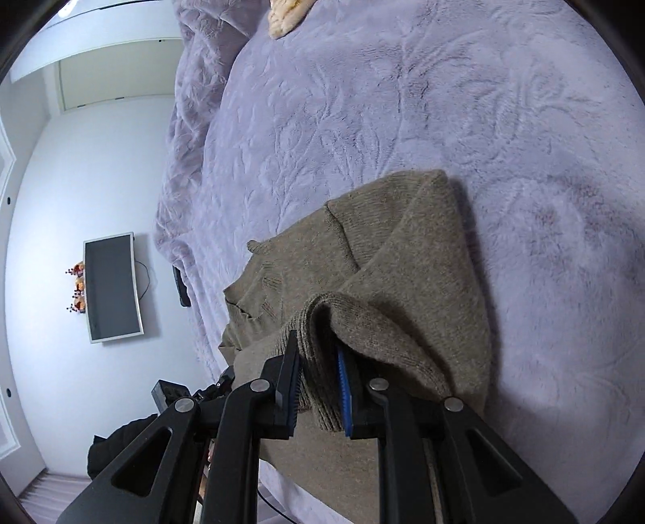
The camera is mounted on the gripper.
Which has more distance from the camera: pixel (348, 75) or pixel (445, 139)?
pixel (348, 75)
What's the distance to pixel (254, 82) from the camera position? [centimetres]
22.5 cm
Depth reading at pixel (136, 224)? [centimetres]
150.8 cm
depth check: pixel (161, 148) vs pixel (520, 358), which is farther
pixel (161, 148)
